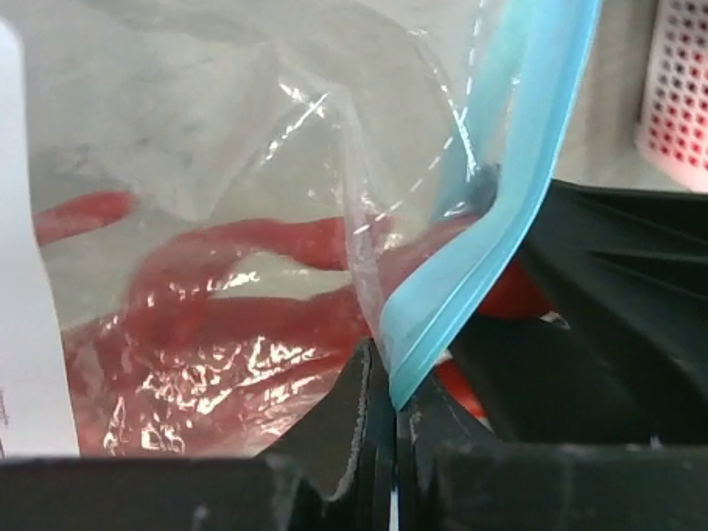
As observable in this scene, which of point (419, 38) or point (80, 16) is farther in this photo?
point (419, 38)

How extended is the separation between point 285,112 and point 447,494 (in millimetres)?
281

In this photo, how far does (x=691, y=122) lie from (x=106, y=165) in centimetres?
39.7

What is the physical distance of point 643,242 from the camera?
0.146 meters

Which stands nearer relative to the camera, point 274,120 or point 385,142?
point 274,120

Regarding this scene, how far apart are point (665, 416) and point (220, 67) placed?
0.761ft

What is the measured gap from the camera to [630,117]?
48.1 cm

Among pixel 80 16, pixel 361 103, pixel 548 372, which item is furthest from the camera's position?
pixel 361 103

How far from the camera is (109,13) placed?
244 mm

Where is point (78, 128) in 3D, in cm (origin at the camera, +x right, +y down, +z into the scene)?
(-10.8, -5.4, 25.1)

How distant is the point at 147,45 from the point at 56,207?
7.5 centimetres

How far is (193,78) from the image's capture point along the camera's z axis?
0.269m

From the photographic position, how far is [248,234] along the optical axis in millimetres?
293

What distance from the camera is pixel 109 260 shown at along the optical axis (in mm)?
273

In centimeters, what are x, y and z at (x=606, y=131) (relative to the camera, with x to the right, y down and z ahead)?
(19.8, -10.5, 46.6)

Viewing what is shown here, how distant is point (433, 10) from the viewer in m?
0.326

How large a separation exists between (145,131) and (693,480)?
0.265 meters

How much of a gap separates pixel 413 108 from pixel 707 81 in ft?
0.790

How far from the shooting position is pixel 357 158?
0.319 m

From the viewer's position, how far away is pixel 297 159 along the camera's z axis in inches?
12.06

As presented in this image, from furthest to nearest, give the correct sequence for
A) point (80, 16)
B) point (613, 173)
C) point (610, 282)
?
1. point (613, 173)
2. point (80, 16)
3. point (610, 282)

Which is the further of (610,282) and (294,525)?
(610,282)

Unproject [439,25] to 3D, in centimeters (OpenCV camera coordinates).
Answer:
(4.7, -13.0, 32.9)
